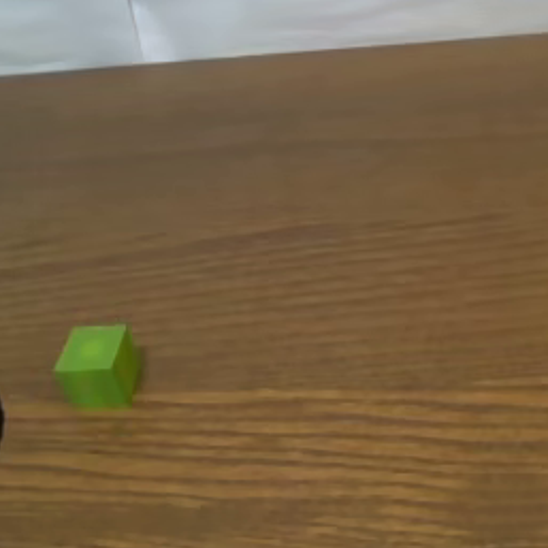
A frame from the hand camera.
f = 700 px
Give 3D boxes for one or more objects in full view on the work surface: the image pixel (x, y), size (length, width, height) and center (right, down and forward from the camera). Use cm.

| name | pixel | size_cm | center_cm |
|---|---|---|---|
| green cube | [97, 365] | [3.0, 2.6, 2.7] | [-7.7, 4.3, 33.6] |

